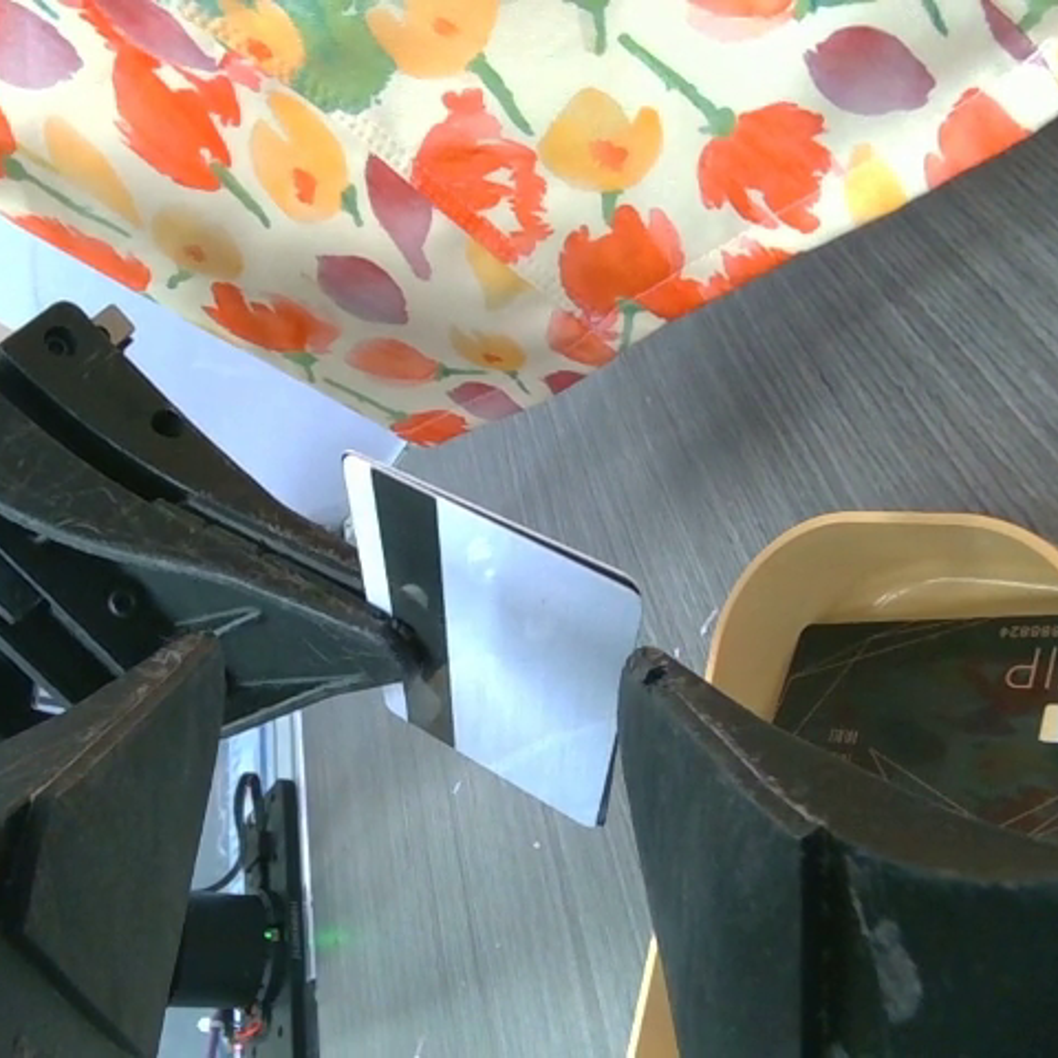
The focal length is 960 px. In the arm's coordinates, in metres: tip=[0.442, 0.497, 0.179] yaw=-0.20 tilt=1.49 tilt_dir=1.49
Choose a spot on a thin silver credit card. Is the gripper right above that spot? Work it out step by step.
Thin silver credit card: at (521, 611)
Spot straight below the gripper: (557, 693)
Error right in the image ≈ 0.007 m (measured parallel to the ground, though from here the point appears left of the landing spot)
Error up in the image ≈ 0.009 m
Image right, in the arm's axes = (cos(yaw), sin(yaw)) = (cos(-0.20), sin(-0.20)) = (0.980, -0.199)
Image up, in the arm's axes = (-sin(yaw), cos(yaw)) = (0.199, 0.980)
Move = error right × image right + error up × image up = 0.007 × (0.980, -0.199) + 0.009 × (0.199, 0.980) = (0.009, 0.007) m
Goal = tip + move = (0.442, 0.497) + (0.009, 0.007) = (0.451, 0.504) m
Length of the move = √(0.009² + 0.007²) = 0.011 m
Lined up (within 0.02 m)? 0.011 < 0.02, so yes
